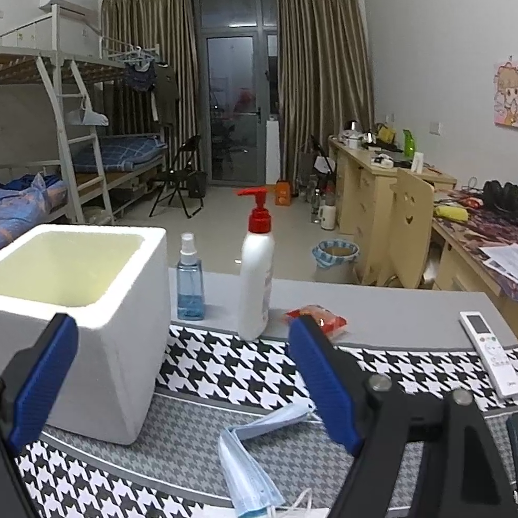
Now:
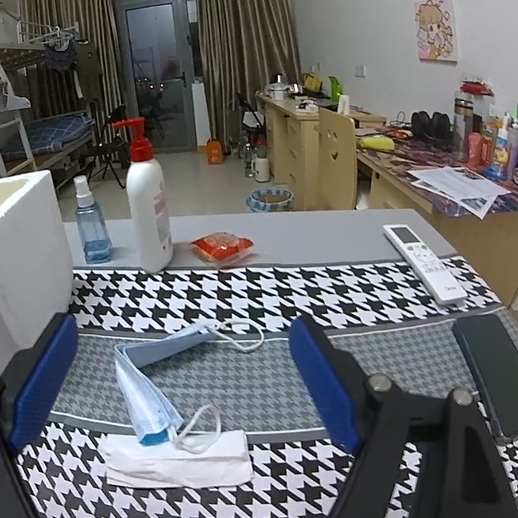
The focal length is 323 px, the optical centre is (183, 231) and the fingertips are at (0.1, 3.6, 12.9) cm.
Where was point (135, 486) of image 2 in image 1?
out of view
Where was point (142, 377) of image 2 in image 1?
[248, 455]
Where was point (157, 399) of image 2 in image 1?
[261, 478]
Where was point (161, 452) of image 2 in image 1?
out of view
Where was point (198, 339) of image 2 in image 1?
[296, 420]
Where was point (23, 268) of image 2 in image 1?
[137, 338]
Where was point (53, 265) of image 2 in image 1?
[157, 330]
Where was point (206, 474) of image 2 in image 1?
out of view
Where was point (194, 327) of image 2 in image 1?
[291, 407]
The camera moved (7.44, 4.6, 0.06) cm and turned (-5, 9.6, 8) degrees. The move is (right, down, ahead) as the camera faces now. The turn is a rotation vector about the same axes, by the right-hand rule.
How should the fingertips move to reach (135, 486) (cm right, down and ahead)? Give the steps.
In image 1: out of view, so can't triangulate
Estimated depth ~ 17.6 cm
Right of the camera ~ -3.4 cm
Down from the camera ~ 18.4 cm
Offset = (right, down, depth) - fingertips = (-3.4, 18.4, 17.6) - (0.1, 3.6, 12.9) = (-3.5, 14.8, 4.7) cm
Between the fingers? no
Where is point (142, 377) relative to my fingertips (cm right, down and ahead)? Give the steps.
In image 1: (248, 455)
Lens distortion: too large to triangulate
Estimated depth ~ 23.5 cm
Right of the camera ~ -3.2 cm
Down from the camera ~ 11.5 cm
Offset = (right, down, depth) - fingertips = (-3.2, 11.5, 23.5) - (0.1, 3.6, 12.9) = (-3.3, 7.9, 10.6) cm
Between the fingers? no
